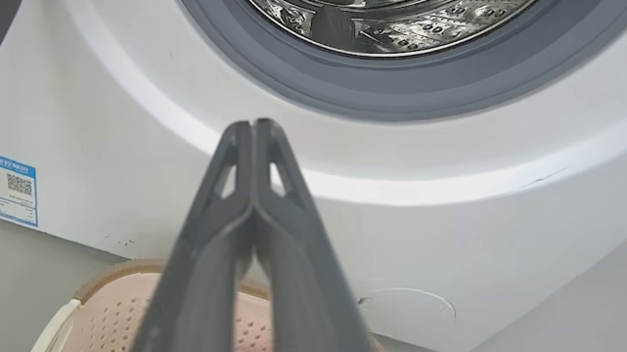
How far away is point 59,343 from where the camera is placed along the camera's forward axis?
0.371m

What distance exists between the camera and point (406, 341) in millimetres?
657

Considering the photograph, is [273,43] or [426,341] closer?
[273,43]

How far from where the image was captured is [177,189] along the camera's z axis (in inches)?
18.20

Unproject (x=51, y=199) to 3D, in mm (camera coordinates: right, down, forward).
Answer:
(-278, 27, 495)

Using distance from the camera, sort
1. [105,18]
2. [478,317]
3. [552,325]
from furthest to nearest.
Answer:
1. [552,325]
2. [478,317]
3. [105,18]

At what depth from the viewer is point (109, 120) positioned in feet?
1.323

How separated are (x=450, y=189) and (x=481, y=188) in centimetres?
2.5

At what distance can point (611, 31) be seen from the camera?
33.6 cm

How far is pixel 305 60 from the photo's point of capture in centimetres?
40.2

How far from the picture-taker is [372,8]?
724 millimetres

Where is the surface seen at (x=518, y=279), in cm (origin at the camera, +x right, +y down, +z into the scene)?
(20.2, 10.0, 51.8)

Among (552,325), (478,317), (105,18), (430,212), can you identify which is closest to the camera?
(105,18)

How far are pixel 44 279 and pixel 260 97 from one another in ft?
1.133

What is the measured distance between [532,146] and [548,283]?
17.6 centimetres

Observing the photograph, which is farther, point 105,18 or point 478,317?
point 478,317

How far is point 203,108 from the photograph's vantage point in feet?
1.347

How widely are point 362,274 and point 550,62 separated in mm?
283

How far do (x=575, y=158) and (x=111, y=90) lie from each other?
37.9 centimetres

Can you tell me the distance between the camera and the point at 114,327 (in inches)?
18.39

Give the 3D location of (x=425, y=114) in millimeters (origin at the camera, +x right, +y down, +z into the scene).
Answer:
(90, -50, 398)

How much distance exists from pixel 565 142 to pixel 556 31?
0.097 meters

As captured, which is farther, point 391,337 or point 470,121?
point 391,337
